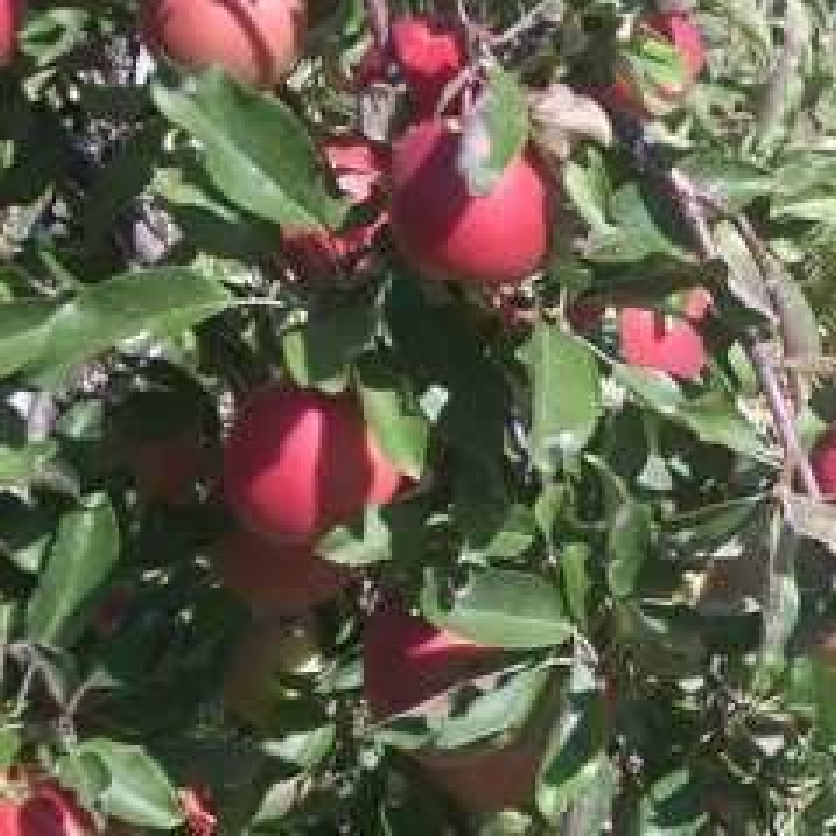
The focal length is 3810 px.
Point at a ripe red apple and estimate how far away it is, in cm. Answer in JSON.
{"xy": [302, 463], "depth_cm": 161.6}
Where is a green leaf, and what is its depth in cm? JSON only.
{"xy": [253, 148], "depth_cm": 154.2}
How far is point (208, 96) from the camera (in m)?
1.534
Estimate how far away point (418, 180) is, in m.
1.505
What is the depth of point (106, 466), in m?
1.764
